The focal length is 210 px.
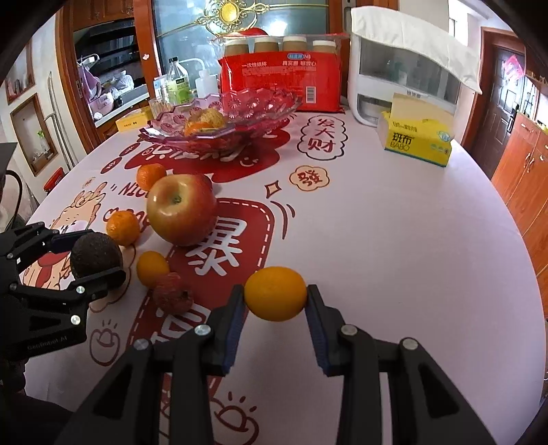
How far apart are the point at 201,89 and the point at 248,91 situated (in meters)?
0.20

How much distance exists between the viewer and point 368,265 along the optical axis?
0.556ft

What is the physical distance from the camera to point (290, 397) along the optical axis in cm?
10.8

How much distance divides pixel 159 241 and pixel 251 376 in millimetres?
160

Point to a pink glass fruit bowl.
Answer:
(260,103)

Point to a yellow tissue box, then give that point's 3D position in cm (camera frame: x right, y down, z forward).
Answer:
(418,137), at (24.0, -16.4, 26.0)

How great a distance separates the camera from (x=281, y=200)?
0.23 meters

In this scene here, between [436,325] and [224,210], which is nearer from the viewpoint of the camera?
[436,325]

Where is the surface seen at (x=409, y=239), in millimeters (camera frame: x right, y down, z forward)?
(139, 4, 184)

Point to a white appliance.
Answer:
[394,72]

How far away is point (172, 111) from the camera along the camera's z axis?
332 millimetres

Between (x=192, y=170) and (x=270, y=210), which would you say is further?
(x=192, y=170)

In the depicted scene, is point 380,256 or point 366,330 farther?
point 380,256

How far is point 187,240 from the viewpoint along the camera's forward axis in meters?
0.17

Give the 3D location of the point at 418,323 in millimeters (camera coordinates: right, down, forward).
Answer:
(117, 72, 130)

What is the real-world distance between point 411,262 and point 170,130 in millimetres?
419

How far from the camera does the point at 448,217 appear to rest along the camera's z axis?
0.659ft

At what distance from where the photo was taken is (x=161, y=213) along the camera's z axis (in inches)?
6.20

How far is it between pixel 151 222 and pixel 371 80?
0.43 metres

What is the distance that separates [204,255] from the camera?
18.5cm
